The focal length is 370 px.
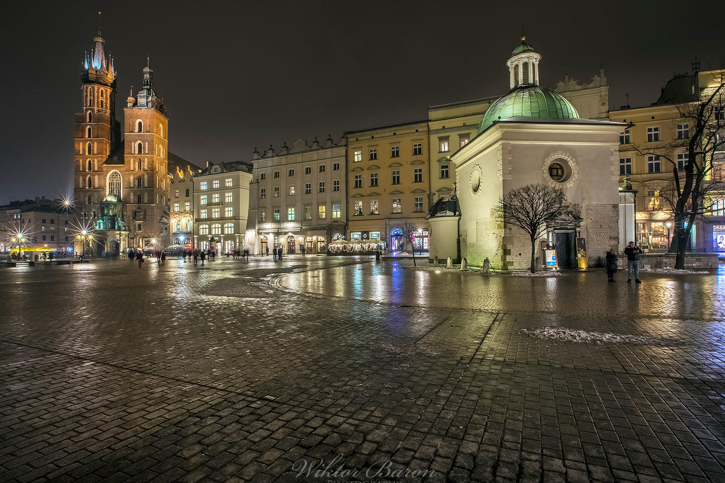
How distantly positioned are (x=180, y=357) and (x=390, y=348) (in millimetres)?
3449

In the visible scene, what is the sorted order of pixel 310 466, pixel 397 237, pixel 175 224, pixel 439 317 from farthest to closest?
1. pixel 175 224
2. pixel 397 237
3. pixel 439 317
4. pixel 310 466

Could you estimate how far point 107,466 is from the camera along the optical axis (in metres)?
2.95

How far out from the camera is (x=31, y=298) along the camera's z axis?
13398mm

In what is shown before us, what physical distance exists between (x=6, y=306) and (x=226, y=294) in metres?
6.38

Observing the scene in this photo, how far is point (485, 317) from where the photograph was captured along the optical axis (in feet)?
29.0

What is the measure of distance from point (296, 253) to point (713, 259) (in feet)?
164

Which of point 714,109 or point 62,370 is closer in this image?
point 62,370

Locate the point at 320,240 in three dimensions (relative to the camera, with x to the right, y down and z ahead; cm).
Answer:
(-668, -17, 5826)

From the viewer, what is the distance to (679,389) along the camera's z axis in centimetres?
438

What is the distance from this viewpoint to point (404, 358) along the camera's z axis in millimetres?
5713

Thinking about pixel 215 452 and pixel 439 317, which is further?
pixel 439 317

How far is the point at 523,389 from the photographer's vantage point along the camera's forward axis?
4.45 metres

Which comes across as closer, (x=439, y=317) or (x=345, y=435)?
(x=345, y=435)

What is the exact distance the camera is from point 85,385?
15.7 feet

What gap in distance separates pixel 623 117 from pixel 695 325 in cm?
4490

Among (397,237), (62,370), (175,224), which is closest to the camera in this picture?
(62,370)

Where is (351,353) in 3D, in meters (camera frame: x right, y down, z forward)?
(-0.18, 1.86, 6.06)

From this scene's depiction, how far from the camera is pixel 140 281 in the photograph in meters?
19.4

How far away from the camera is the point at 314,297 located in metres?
12.8

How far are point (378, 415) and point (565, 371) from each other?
9.58 feet

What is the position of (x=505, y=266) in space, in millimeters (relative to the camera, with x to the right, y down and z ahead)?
(9162, 1587, 23379)

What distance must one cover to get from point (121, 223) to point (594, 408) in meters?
88.2
